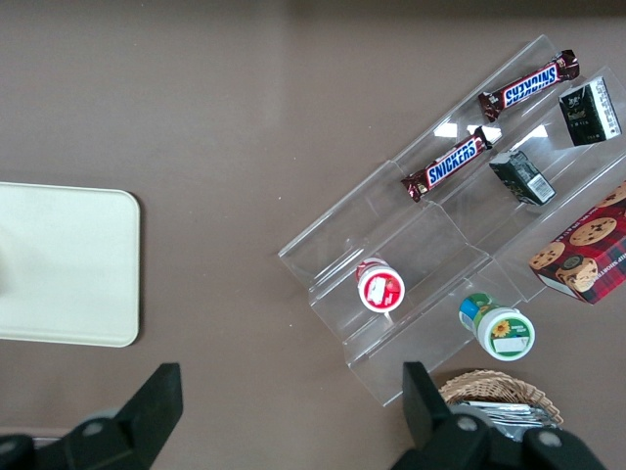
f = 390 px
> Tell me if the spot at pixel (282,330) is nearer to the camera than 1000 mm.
Yes
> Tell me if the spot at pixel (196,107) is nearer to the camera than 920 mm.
Yes
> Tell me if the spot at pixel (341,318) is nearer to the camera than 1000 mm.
Yes
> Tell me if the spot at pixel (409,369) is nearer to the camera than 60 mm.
No
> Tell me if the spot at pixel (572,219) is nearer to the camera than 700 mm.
Yes
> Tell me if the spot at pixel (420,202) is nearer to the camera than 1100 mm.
Yes
